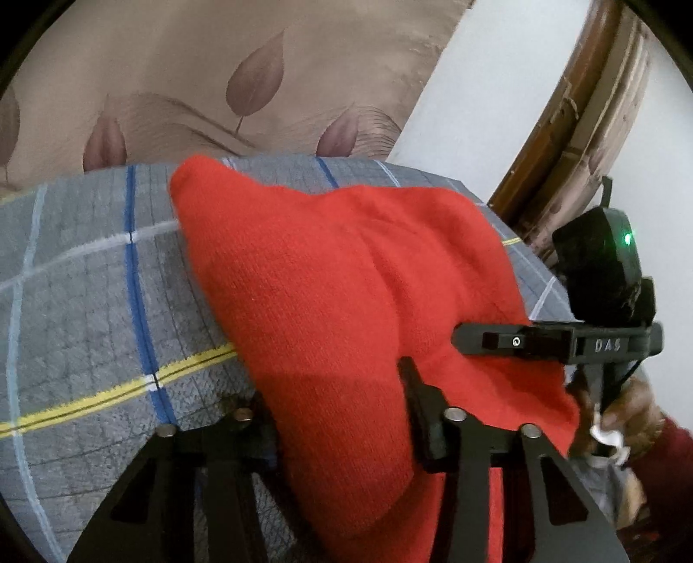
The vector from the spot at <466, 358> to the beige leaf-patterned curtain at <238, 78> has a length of 29.4 centimetres.
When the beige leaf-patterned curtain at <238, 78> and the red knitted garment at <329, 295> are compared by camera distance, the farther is the beige leaf-patterned curtain.
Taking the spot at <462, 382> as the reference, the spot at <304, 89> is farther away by 8.2 centimetres.
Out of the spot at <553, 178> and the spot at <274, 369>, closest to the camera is the spot at <274, 369>.
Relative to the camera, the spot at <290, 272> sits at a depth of 8.8 centimetres.
